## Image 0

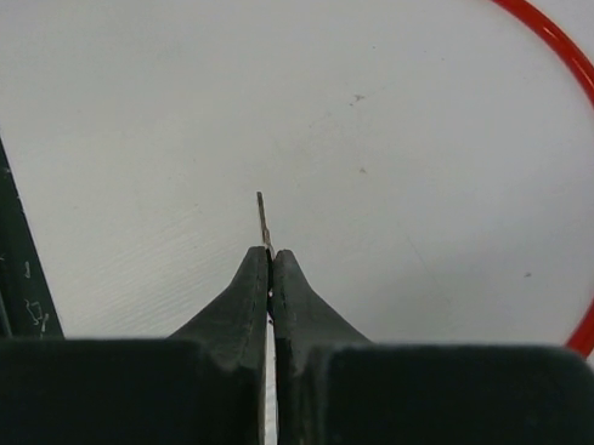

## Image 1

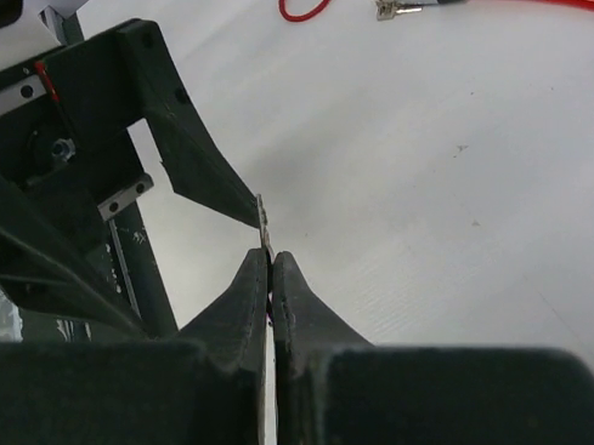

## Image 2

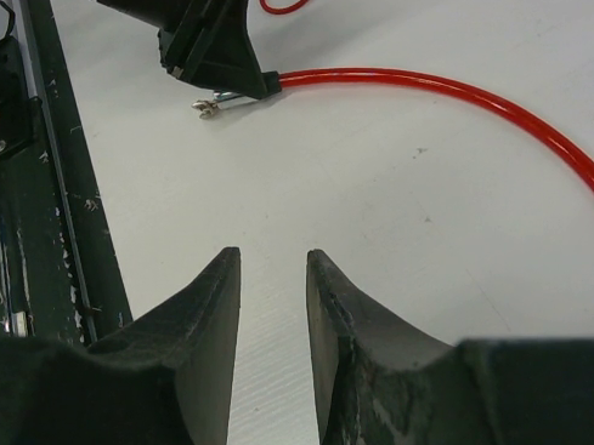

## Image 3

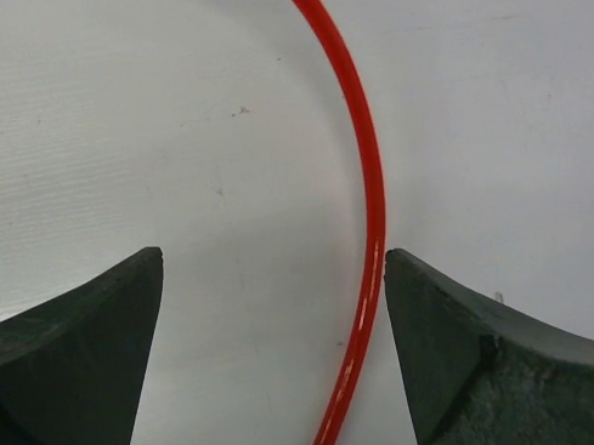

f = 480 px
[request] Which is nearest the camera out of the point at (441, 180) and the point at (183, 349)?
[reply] point at (183, 349)
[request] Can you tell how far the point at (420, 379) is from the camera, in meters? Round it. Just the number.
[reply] 0.12
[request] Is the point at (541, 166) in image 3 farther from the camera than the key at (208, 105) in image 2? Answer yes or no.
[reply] No.
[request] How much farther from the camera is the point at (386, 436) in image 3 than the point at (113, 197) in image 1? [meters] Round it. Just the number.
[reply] 0.06
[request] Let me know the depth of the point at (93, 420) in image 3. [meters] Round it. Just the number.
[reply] 0.10
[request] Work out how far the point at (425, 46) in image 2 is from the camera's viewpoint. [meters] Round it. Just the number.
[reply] 0.42
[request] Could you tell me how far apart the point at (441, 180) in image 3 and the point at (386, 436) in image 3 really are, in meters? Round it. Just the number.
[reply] 0.18
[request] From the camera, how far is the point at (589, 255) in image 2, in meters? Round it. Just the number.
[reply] 0.32
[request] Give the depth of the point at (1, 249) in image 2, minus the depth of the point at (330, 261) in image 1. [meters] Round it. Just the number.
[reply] 0.07
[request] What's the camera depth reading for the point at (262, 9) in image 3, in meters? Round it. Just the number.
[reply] 0.34
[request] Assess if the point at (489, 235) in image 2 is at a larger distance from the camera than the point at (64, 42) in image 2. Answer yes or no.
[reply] No.
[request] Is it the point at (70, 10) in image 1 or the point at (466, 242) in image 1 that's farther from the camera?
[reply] point at (70, 10) in image 1
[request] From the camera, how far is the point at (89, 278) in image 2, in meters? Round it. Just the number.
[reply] 0.41
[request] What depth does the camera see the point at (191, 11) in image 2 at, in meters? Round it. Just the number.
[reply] 0.33
